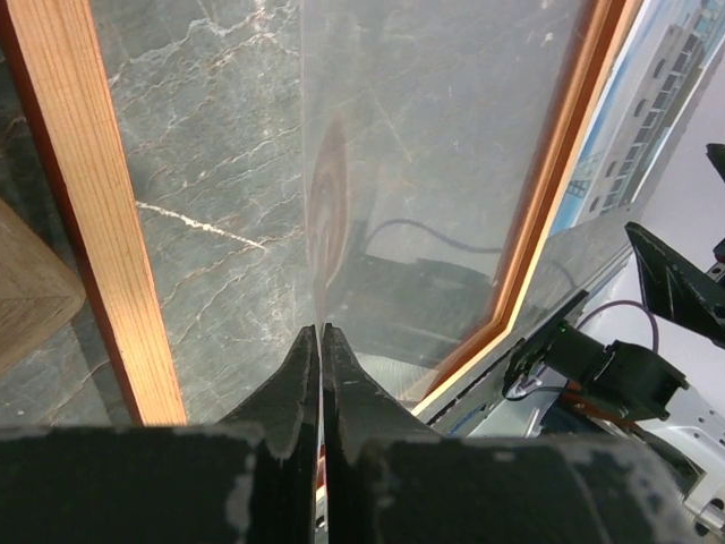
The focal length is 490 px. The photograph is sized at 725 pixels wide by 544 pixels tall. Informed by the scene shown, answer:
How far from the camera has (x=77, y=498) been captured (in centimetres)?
2.9

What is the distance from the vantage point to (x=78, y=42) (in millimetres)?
105

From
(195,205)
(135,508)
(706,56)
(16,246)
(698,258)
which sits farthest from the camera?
(698,258)

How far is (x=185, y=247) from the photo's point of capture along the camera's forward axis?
171 mm

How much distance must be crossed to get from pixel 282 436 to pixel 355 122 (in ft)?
0.521

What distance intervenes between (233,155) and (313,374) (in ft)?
0.312

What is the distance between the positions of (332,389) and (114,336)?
0.090 metres

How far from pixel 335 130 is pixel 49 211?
0.360 ft

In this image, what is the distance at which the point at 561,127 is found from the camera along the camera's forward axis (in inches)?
13.59

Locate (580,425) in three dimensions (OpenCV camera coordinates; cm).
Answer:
(37.4, 26.5, 86.9)

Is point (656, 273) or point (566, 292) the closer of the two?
point (656, 273)

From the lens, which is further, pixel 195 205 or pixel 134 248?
pixel 195 205

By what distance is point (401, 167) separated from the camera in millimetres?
245

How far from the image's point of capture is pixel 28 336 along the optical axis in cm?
11.7

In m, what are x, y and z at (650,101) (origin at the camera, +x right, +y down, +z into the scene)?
(0.277, -0.164, 0.490)

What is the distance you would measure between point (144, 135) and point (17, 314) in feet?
0.199

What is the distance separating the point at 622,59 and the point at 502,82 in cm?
16.8

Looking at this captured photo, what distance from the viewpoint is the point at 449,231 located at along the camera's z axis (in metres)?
0.317

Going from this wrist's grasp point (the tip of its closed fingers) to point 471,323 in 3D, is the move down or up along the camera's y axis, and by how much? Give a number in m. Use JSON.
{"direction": "down", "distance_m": 0.026}

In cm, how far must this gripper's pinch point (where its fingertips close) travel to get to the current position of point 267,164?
7.1

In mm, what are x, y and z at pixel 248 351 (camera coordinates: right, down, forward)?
(-54, 37, 227)

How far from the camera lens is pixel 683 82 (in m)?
0.540

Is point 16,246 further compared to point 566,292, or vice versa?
point 566,292

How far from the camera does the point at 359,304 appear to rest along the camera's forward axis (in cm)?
27.9

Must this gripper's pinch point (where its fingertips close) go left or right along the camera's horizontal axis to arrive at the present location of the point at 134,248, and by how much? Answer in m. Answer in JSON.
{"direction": "left", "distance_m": 0.055}

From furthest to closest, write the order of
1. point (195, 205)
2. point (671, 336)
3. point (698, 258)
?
point (671, 336), point (698, 258), point (195, 205)

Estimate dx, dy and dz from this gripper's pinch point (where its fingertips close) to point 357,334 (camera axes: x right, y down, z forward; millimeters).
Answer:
(9, 19, 147)
